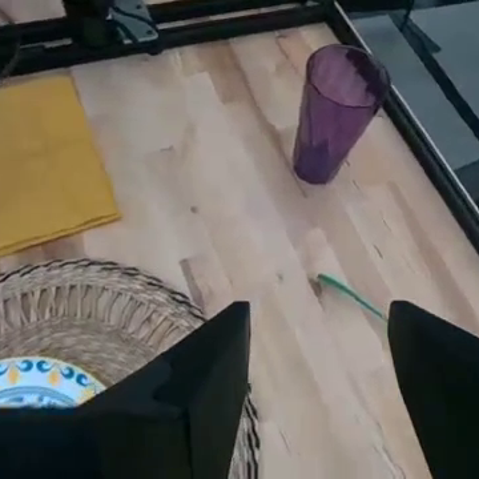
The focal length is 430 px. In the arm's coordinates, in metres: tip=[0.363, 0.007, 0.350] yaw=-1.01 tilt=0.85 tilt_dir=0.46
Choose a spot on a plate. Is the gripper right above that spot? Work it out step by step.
Plate: at (33, 381)
Going straight down, the gripper lands at: (246, 428)
Error right in the picture ≈ -0.201 m
Error up in the picture ≈ 0.034 m
Picture right, in the arm's axes = (cos(yaw), sin(yaw)) = (cos(-1.01), sin(-1.01)) = (0.532, -0.847)
Picture up, in the arm's axes = (-sin(yaw), cos(yaw)) = (0.847, 0.532)
Move = error right × picture right + error up × picture up = -0.201 × (0.532, -0.847) + 0.034 × (0.847, 0.532) = (-0.078, 0.188) m
Goal = tip + move = (0.363, 0.007) + (-0.078, 0.188) = (0.285, 0.195) m
Distance to move = √((-0.078)² + 0.188²) = 0.204 m
Lined up (within 0.02 m)? 0.204 ≥ 0.02, so no
